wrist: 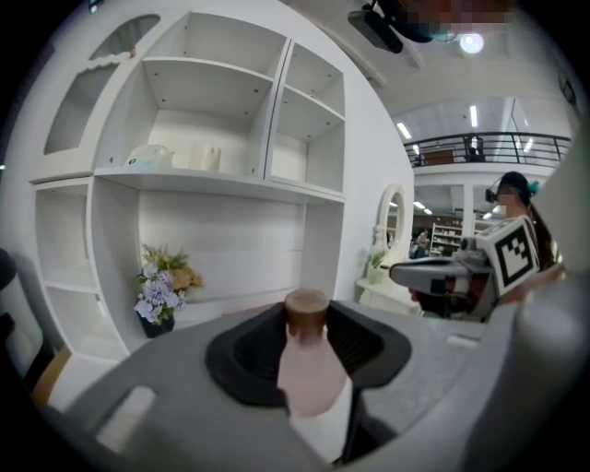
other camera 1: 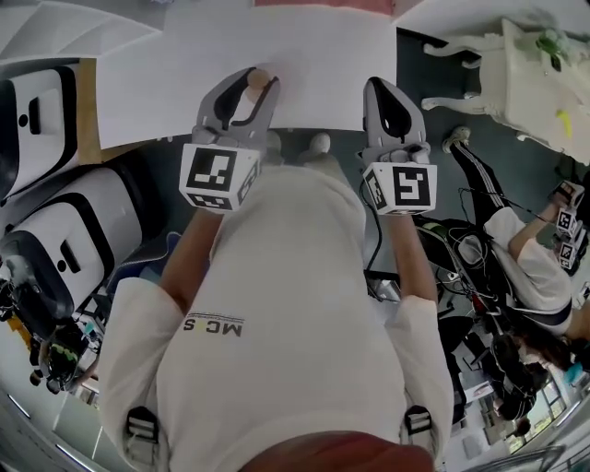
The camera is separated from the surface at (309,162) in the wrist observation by 604 mm.
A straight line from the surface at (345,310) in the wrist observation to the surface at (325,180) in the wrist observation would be 520 mm long.
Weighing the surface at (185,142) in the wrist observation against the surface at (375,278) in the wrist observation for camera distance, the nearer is the surface at (185,142) in the wrist observation.
